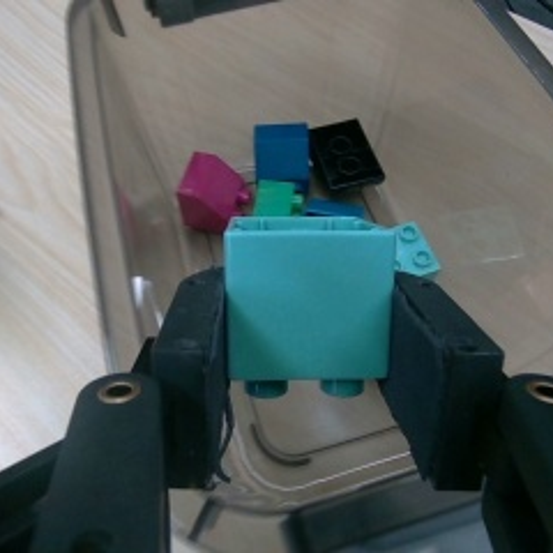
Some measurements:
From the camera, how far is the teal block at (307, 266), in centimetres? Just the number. 9
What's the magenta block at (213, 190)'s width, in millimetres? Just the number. 37
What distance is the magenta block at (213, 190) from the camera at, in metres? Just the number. 0.28
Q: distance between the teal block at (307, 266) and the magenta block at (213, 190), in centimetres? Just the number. 19
